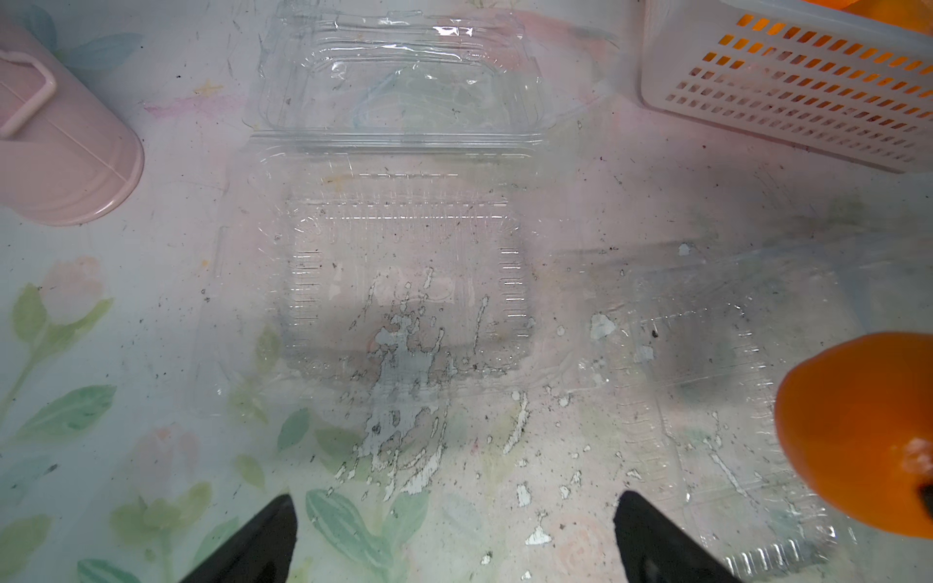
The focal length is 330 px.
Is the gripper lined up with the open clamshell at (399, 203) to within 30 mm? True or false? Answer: false
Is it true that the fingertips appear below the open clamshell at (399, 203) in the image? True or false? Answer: true
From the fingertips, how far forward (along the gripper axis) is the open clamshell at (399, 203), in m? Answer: 0.20 m
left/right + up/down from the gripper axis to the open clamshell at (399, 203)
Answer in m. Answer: 0.04 m to the left / 0.04 m up
